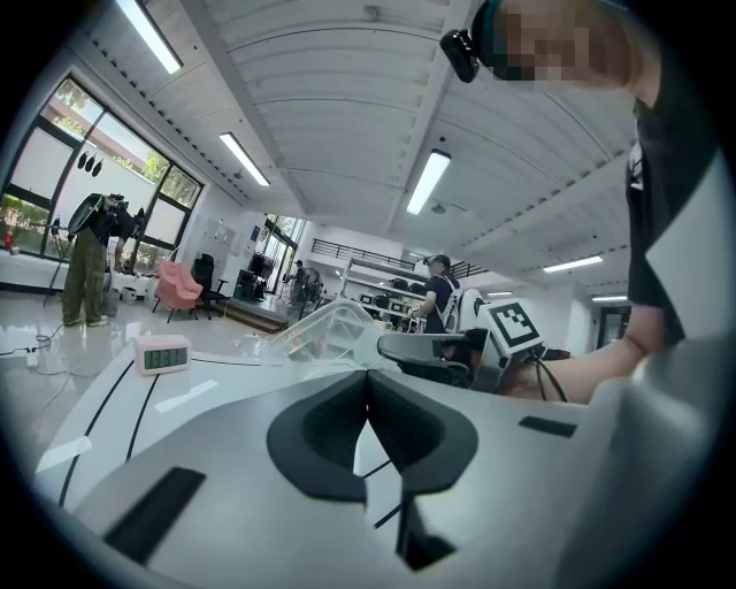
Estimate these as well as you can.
Query: Need depth of the spot at (476,242) from the camera. No need to be exact.
Result: Approx. 3.2 m
Query: Where along the depth axis is the spot at (390,135), counting from the camera? No need to be exact.
Result: Approx. 1.5 m
Query: how much further is the spot at (382,176) than the spot at (327,138) from the cam
No need to be exact.
Result: Approx. 0.5 m
Query: Which is nearer in depth, the spot at (413,265) or the spot at (397,437)?
Result: The spot at (397,437)
Query: Estimate the true distance between the spot at (476,242) and the spot at (288,200). No need to be exact.
Result: Approx. 4.2 m
